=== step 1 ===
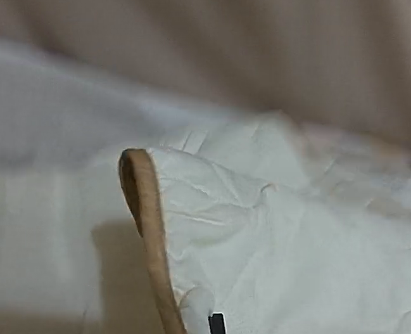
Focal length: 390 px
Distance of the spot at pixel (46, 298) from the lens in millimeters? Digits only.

184

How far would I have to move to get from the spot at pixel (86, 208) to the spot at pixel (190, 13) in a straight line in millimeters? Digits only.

145

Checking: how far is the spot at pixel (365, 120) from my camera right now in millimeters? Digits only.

313

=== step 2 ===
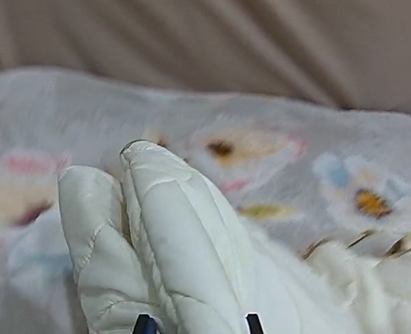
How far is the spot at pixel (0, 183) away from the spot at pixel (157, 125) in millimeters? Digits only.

260

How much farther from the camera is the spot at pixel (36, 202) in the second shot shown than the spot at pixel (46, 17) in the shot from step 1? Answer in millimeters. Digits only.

186

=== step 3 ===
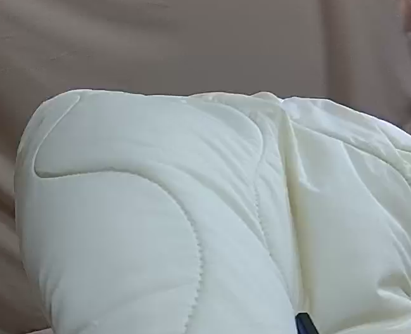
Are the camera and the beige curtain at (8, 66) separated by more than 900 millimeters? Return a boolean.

false

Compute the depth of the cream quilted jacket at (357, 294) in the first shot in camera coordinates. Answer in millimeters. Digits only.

206

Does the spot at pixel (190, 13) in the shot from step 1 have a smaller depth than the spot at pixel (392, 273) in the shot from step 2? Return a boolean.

true

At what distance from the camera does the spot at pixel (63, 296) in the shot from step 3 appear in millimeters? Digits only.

91

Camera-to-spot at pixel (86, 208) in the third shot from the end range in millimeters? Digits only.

232

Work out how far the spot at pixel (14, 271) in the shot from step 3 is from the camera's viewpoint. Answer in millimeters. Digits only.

523

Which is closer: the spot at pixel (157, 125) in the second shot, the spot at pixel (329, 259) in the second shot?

spot at pixel (329, 259) in the second shot

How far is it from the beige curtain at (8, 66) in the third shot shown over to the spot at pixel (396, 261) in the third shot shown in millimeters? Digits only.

487

